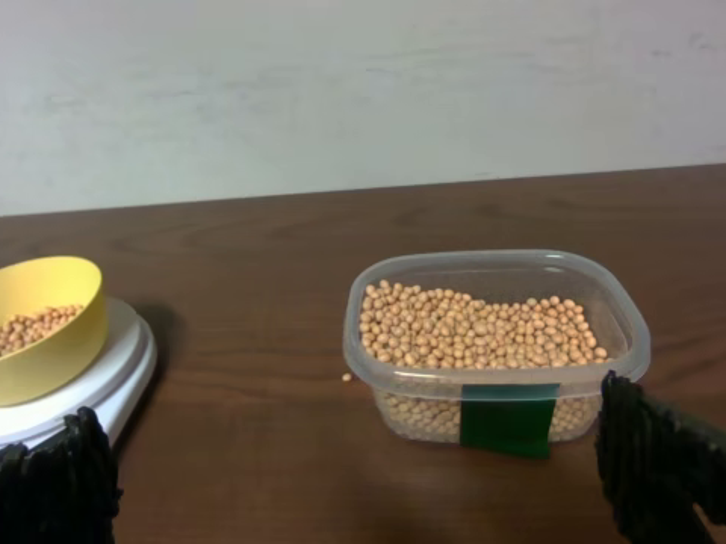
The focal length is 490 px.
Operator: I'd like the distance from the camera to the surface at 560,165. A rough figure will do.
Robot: About 59cm from the camera.
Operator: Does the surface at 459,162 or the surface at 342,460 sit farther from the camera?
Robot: The surface at 459,162, it's more distant.
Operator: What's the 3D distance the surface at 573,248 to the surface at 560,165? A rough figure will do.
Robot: It's about 17cm.
